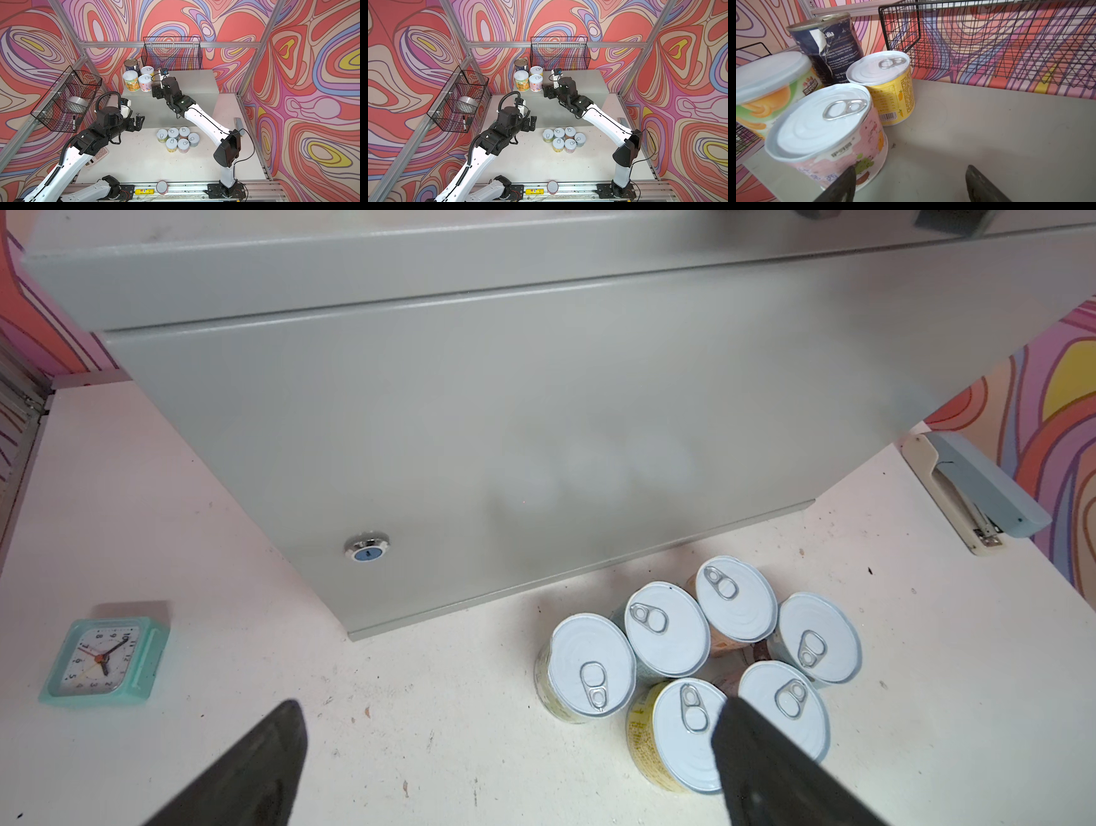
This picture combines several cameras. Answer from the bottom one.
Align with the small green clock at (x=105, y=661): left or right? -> My answer: left.
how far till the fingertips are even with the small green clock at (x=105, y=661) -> 187 mm more.
